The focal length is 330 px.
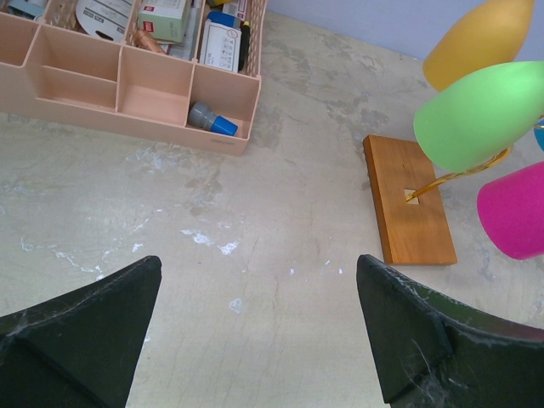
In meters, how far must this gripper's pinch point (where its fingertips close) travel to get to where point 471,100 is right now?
0.252

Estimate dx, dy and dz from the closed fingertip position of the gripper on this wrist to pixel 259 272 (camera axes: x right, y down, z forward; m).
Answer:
(-0.013, 0.057, 0.268)

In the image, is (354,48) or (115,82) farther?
(354,48)

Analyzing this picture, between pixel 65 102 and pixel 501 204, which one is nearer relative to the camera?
pixel 501 204

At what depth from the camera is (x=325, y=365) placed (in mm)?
400

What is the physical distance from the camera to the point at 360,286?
14.1cm

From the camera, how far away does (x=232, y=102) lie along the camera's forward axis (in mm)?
452

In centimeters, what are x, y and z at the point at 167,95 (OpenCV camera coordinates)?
(-14.3, -14.7, 43.5)

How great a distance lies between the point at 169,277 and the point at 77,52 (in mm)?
279

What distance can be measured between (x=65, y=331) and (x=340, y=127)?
1.723 feet

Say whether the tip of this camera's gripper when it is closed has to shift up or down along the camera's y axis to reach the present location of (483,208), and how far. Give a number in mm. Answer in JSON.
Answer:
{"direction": "up", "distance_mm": 23}

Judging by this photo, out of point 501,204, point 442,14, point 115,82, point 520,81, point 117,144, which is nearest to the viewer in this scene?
point 520,81

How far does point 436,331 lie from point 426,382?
0.052 ft

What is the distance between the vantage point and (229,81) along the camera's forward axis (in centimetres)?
41.5

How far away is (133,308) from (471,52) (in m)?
0.405

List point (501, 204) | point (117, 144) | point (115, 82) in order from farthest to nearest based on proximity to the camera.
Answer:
point (117, 144), point (115, 82), point (501, 204)

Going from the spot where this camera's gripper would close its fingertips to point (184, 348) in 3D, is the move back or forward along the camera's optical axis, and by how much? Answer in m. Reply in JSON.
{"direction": "forward", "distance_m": 0.209}

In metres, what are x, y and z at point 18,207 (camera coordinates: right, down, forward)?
(-0.280, 0.001, 0.354)

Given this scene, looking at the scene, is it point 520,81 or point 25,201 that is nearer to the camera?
point 520,81

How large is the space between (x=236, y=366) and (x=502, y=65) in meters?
0.391

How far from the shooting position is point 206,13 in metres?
0.535

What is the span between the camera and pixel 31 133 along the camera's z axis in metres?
0.387

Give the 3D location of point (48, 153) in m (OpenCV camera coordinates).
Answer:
(-0.269, -0.063, 0.385)

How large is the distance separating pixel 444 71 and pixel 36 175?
48.3 cm

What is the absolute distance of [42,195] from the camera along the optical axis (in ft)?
1.204

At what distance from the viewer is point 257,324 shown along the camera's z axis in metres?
0.392

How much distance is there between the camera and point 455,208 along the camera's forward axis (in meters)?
0.570
